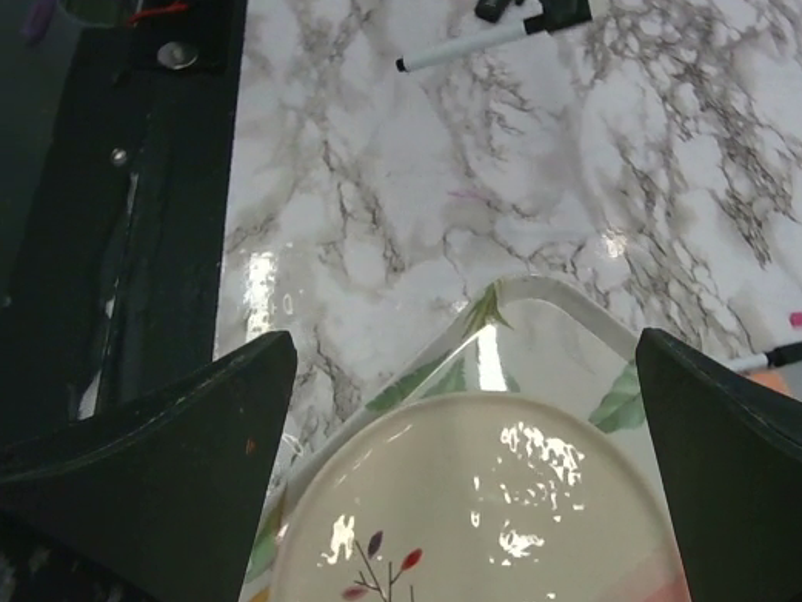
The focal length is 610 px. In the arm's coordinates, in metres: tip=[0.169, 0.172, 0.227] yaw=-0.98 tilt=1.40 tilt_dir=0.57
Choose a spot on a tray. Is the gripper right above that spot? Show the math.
Tray: at (533, 339)
Spot straight below the gripper: (423, 495)
Gap right in the picture ≈ 0.065 m
Gap up in the picture ≈ 0.097 m
Picture right, in the arm's axes = (cos(yaw), sin(yaw)) = (cos(-0.98), sin(-0.98)) = (0.557, -0.830)
Picture up, in the arm's axes = (-sin(yaw), cos(yaw)) = (0.830, 0.557)
Move = gap right × picture right + gap up × picture up = 0.065 × (0.557, -0.830) + 0.097 × (0.830, 0.557) = (0.117, 0.000) m
Target = tip + move = (0.169, 0.172) + (0.117, 0.000) = (0.286, 0.172) m
Length of the move = √(0.117² + 0.000²) = 0.117 m
Lined up (within 0.02 m)? 0.117 ≥ 0.02, so no
